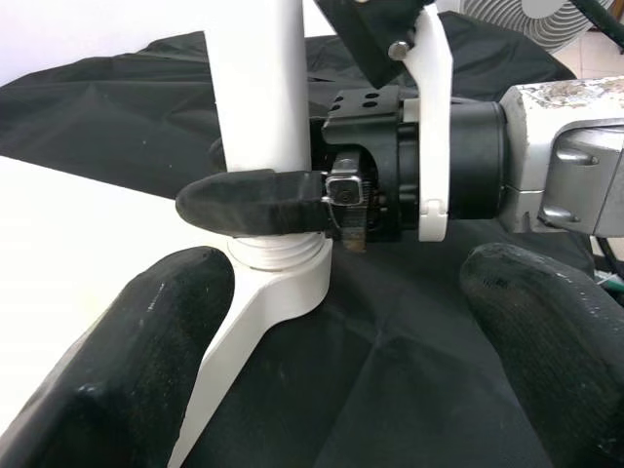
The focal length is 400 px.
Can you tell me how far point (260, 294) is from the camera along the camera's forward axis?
0.195m

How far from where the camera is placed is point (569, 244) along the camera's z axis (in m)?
0.249

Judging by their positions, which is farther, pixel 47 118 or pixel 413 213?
pixel 47 118

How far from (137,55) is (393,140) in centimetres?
53.0

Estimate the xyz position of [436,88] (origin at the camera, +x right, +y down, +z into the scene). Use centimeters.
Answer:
(3.9, -4.6, 12.7)

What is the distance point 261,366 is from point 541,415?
0.524 feet

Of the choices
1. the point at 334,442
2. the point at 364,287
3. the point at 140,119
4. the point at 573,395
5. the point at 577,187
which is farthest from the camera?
the point at 140,119

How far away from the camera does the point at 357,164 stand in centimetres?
14.0

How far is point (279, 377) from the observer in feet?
0.669

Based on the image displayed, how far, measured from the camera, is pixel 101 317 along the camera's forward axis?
69 mm

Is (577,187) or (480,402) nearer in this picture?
(577,187)

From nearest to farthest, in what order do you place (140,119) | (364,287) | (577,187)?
(577,187) → (364,287) → (140,119)

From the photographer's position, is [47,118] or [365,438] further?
[47,118]

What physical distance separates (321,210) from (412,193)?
34 mm

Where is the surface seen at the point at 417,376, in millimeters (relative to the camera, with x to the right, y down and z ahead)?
(51, 72, 198)

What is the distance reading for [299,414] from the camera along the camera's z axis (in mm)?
188

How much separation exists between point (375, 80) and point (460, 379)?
5.79 inches

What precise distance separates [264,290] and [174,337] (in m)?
0.128

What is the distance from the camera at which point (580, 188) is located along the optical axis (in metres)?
0.131

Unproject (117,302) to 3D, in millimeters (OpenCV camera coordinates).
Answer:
(-36, 13, 72)

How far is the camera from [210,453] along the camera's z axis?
17.9cm

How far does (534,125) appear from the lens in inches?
4.97

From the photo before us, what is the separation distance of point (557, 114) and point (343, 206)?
0.244ft
